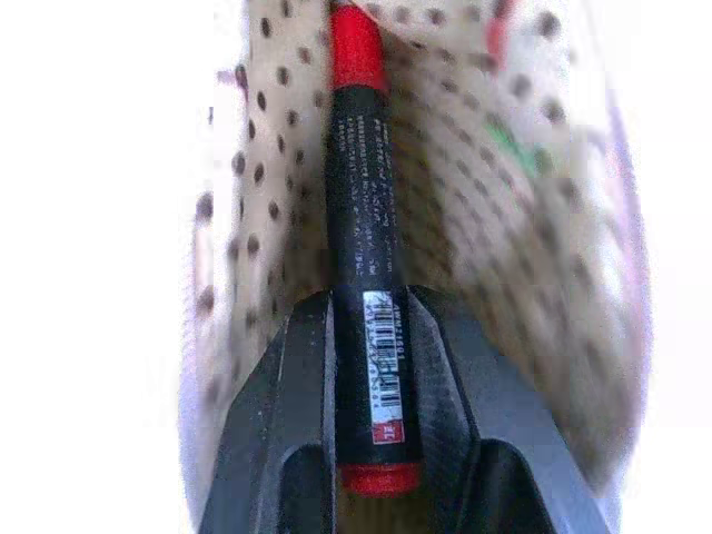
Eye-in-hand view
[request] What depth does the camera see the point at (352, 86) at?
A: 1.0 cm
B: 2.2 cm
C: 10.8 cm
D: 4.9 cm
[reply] C
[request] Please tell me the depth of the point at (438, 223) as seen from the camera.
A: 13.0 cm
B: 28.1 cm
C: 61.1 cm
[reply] A
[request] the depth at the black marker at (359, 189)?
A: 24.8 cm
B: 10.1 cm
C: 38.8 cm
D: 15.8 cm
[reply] B
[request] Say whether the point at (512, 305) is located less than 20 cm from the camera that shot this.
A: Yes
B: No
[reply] A
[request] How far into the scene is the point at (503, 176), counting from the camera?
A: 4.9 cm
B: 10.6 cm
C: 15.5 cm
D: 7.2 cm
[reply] B
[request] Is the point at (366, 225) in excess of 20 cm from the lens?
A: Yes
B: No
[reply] B
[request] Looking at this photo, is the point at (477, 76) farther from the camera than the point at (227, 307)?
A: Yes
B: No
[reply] A
